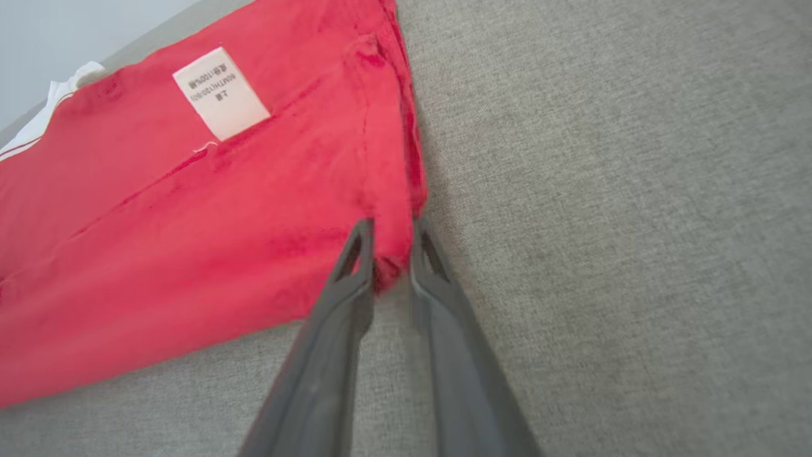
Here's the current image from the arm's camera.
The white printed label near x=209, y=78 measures 2.5 cm across.
